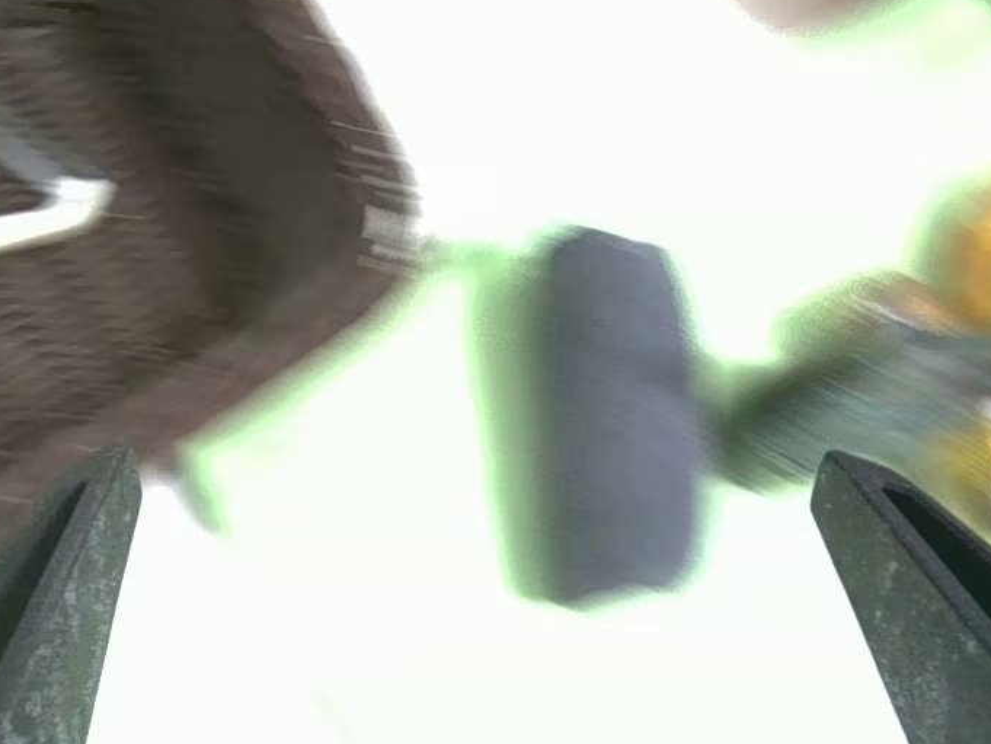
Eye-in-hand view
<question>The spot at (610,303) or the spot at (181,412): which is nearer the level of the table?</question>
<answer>the spot at (610,303)</answer>
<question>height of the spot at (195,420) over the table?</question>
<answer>95 millimeters</answer>
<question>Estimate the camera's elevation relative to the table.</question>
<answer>329 millimeters</answer>
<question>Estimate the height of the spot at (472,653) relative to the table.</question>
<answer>0 millimeters</answer>
